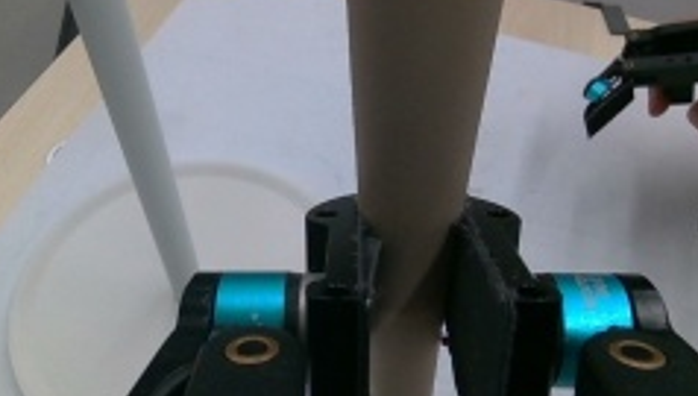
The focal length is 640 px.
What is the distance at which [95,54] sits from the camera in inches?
9.04

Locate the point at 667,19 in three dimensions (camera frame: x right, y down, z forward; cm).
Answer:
(79.9, -44.9, 161.1)

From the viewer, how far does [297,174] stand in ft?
1.506

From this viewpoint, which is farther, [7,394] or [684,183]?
[684,183]

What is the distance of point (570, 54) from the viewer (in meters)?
0.551

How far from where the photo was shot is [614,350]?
0.070m

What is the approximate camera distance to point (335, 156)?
18.58 inches

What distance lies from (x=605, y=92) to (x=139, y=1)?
419 millimetres

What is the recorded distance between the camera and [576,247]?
17.09 inches

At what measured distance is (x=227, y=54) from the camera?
0.533 metres

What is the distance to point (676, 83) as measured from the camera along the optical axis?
1.306 ft

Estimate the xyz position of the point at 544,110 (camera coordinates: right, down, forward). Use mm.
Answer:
(155, -70, 510)

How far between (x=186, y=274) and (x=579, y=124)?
32.5cm

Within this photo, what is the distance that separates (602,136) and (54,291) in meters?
0.405

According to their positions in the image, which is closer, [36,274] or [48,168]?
[36,274]

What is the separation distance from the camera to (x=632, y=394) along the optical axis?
6.3cm

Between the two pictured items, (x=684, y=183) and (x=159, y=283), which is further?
(x=684, y=183)

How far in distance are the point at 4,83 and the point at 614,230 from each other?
1313 mm

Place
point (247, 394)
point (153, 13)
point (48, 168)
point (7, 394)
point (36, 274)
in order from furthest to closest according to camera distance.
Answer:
point (153, 13)
point (48, 168)
point (36, 274)
point (7, 394)
point (247, 394)

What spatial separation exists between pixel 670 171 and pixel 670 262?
8.4 cm

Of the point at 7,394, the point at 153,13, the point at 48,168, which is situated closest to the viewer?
the point at 7,394

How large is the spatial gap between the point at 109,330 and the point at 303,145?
0.193 metres

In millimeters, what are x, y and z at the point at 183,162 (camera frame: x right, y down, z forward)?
(-115, -24, 442)
